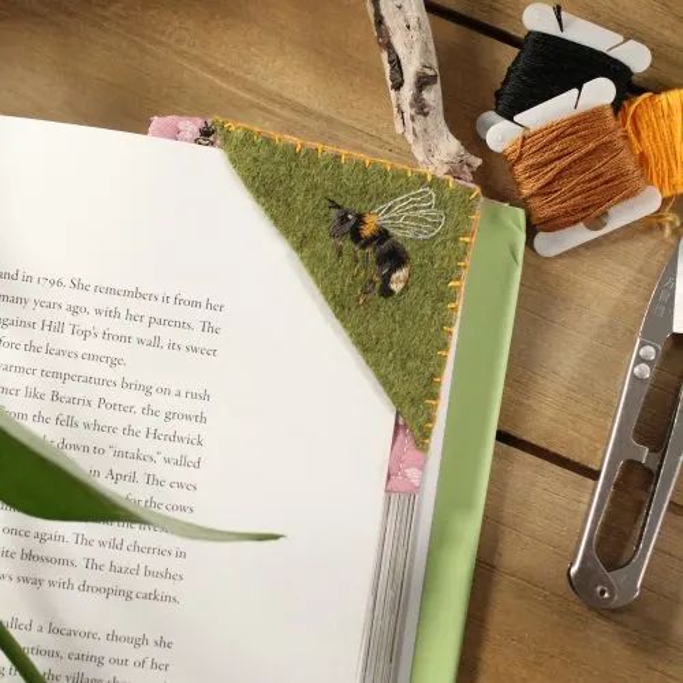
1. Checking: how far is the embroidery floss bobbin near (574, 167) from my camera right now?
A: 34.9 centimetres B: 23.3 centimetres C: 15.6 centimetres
A
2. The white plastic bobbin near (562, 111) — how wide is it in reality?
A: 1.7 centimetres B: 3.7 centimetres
B
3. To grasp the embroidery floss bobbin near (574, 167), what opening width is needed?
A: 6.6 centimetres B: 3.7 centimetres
B
